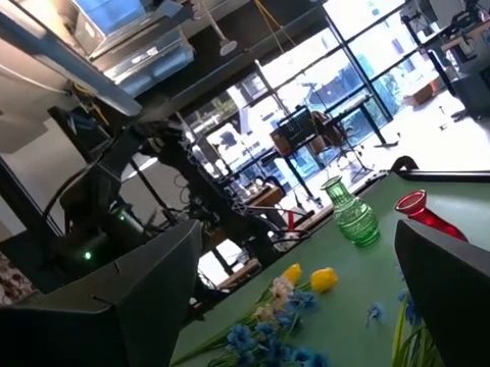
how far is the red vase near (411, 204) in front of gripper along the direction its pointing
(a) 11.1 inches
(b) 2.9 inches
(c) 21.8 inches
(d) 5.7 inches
(a) 11.1 inches
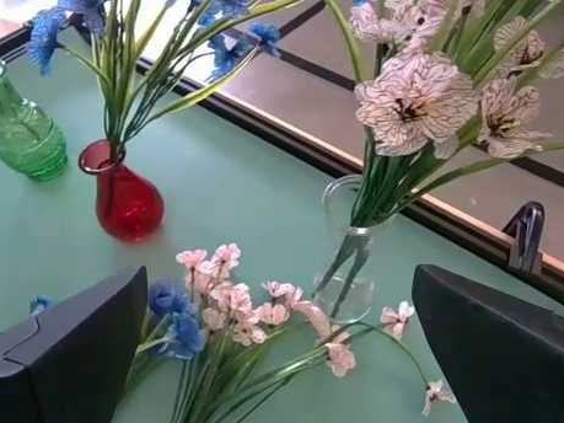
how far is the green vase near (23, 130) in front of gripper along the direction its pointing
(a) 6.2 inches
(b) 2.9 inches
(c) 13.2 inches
(c) 13.2 inches
